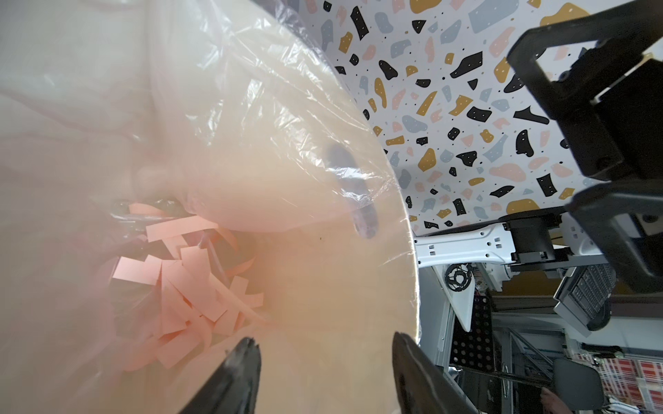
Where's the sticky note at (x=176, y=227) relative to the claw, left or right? left
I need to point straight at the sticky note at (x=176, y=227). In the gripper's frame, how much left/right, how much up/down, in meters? 0.176 to the left / 0.046 down
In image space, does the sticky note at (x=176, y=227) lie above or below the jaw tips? above
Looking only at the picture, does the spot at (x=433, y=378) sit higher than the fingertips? no
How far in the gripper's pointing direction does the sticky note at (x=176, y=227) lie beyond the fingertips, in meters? 0.173
